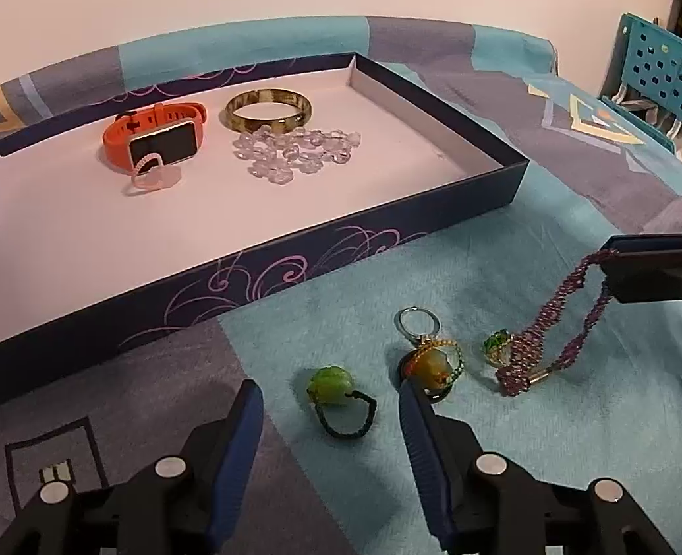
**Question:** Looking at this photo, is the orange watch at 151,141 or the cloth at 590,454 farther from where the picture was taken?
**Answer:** The farther one is the orange watch.

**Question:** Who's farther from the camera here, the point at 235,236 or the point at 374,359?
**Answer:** The point at 235,236, it's more distant.

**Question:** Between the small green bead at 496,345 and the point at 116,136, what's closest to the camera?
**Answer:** The small green bead at 496,345 is closer.

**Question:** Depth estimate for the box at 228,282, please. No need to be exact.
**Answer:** About 146 mm from the camera.

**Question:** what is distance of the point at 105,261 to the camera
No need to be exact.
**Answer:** It's roughly 167 mm from the lens.

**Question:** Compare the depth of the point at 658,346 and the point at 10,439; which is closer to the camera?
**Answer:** The point at 10,439.

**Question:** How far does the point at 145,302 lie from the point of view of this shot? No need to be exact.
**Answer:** Looks like 129 mm.

